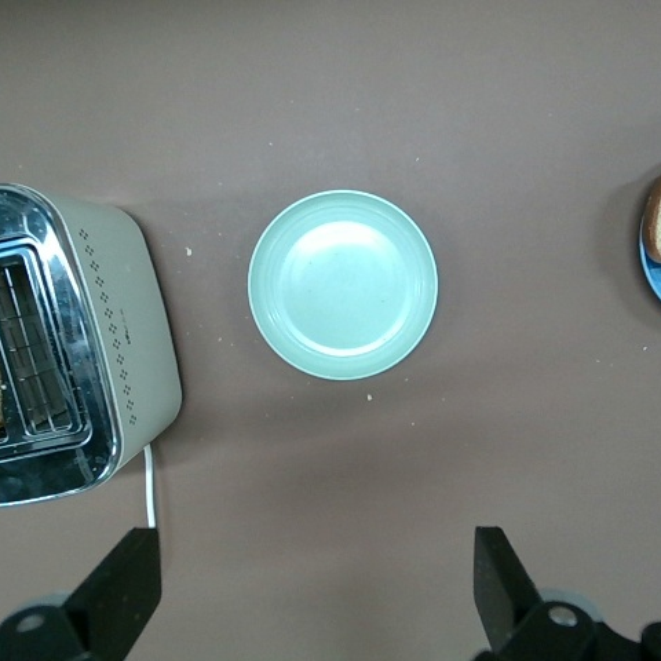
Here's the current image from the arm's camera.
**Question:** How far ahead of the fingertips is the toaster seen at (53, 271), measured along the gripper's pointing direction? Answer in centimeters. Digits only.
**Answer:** 24.4

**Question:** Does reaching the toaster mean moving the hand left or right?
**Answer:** left

